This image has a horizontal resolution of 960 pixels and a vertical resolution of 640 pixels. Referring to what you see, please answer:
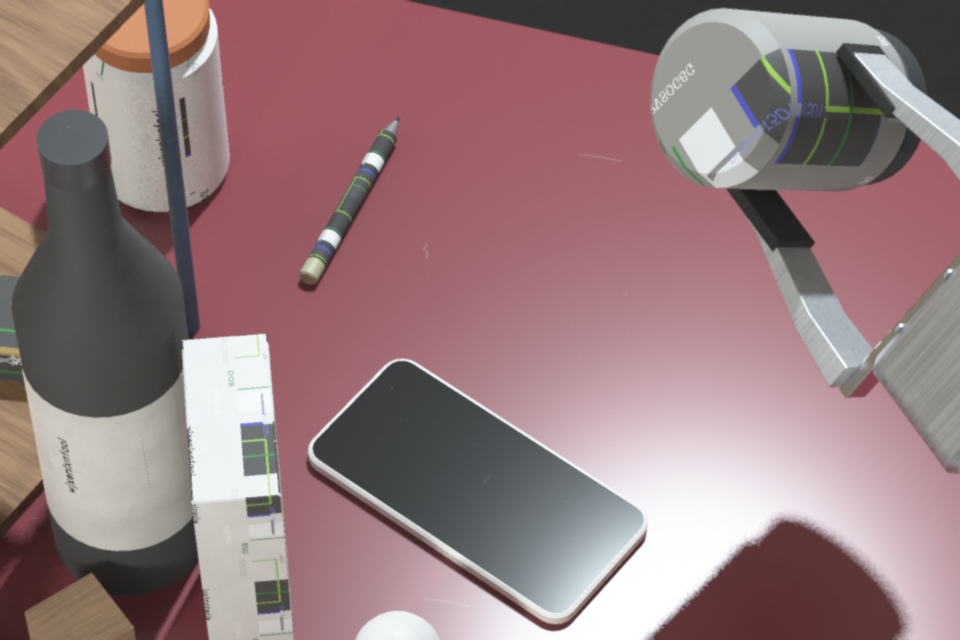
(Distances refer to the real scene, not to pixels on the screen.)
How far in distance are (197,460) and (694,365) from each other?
34.0 centimetres

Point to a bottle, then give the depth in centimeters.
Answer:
[105,374], 155.8 centimeters

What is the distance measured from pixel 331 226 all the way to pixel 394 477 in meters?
0.157

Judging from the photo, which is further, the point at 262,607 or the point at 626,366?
the point at 626,366

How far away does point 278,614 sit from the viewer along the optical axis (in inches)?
63.04

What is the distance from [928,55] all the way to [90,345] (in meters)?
0.726

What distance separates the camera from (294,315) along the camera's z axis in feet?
5.914

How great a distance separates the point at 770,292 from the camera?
181.0 cm

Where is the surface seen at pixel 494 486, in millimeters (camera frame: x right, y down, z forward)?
(7, 81, 1731)

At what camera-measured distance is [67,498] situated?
1649 mm

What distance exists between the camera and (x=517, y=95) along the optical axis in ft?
6.192

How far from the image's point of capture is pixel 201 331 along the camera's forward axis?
70.75 inches

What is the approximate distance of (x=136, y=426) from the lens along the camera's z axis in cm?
159.5

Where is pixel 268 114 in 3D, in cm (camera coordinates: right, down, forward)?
(-11.2, -10.9, 188.1)

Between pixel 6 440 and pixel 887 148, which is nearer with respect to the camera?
pixel 887 148

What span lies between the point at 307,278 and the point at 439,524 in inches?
6.51

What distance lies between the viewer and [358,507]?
1734 millimetres

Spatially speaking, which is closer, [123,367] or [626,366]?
[123,367]

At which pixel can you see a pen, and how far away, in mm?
(349, 204), 1832 mm
